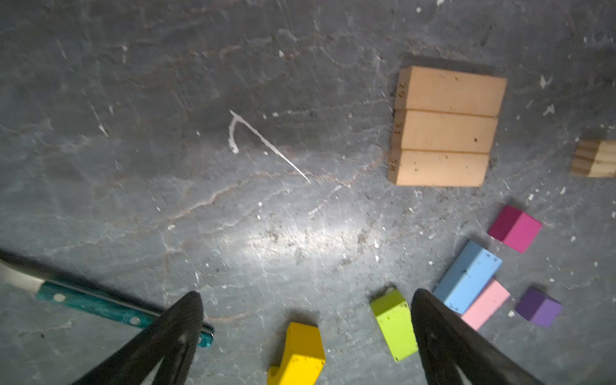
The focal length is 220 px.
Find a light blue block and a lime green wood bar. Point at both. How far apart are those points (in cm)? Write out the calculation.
Light blue block: at (467, 277), depth: about 19.2 cm
Lime green wood bar: at (390, 308), depth: about 18.8 cm
Offset across the image: about 7.4 cm
Depth offset = 19.2 - 18.8 = 0.4 cm
Total distance = sqrt(offset across the image^2 + depth offset^2) = sqrt(7.4^2 + 0.4^2) = 7.4 cm
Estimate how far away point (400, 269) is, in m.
0.20
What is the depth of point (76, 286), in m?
0.15
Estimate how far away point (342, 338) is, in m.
0.20
